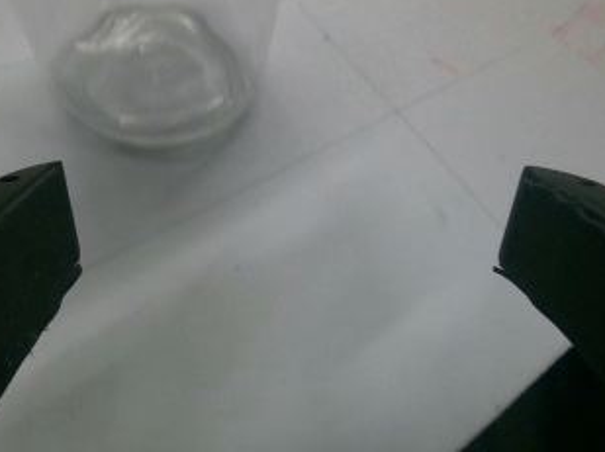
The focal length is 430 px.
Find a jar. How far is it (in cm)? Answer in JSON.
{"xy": [149, 71], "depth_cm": 17.5}
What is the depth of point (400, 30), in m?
0.206
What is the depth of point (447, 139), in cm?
17.9
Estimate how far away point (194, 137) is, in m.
0.163
